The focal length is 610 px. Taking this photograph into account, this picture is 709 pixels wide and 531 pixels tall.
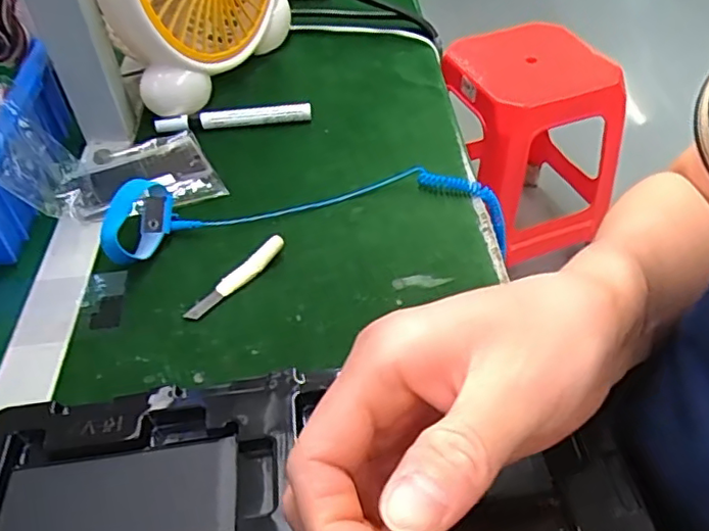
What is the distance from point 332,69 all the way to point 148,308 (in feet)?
1.104

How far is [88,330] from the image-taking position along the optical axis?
409 millimetres

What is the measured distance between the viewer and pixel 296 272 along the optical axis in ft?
1.439

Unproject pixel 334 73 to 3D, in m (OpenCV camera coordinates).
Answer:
(-0.020, -0.198, 0.629)

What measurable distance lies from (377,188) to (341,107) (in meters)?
0.125

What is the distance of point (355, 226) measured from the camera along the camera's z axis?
0.470m

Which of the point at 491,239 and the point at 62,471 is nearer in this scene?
the point at 62,471

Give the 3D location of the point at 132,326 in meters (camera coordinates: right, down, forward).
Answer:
(-0.149, 0.041, 0.410)

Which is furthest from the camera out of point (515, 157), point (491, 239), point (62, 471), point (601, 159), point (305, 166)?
point (601, 159)

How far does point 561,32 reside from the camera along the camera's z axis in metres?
1.209

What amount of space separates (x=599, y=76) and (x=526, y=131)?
207mm

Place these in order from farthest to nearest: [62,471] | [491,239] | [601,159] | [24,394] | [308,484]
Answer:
1. [601,159]
2. [491,239]
3. [24,394]
4. [62,471]
5. [308,484]

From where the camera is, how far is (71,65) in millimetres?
510

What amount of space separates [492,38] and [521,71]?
0.088 metres

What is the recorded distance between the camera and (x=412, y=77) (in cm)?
62.0

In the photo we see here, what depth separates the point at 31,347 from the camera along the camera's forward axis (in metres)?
0.403

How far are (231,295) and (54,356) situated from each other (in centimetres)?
12.0

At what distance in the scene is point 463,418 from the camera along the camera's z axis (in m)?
0.167

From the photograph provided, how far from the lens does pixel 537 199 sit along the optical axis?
5.261 ft

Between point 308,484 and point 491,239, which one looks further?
point 491,239

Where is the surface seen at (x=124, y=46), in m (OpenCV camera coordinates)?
(-0.205, -0.195, 0.543)

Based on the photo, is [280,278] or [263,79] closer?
[280,278]

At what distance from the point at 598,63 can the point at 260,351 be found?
3.486 feet
